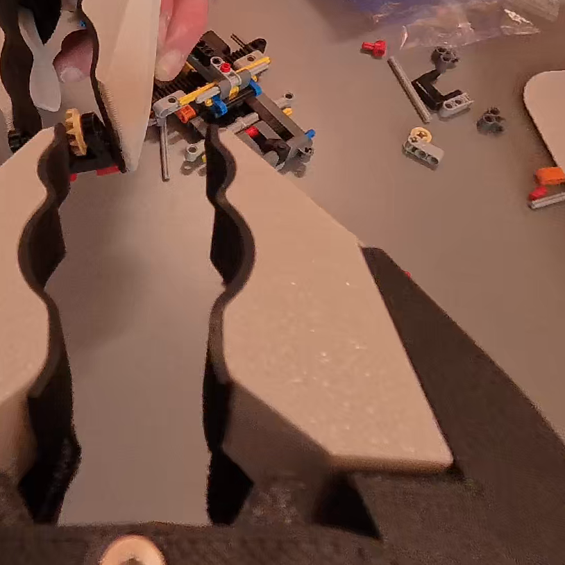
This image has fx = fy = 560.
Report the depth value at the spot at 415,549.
Around 6.5 centimeters
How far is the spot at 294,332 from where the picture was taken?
Around 8.3 centimeters
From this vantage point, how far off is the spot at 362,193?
Around 35.7 centimeters
